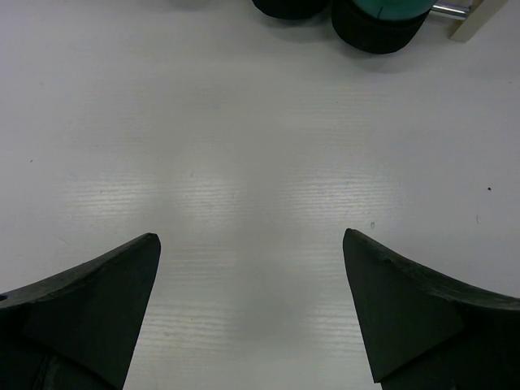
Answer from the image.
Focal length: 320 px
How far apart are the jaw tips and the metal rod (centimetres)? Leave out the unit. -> 26.9
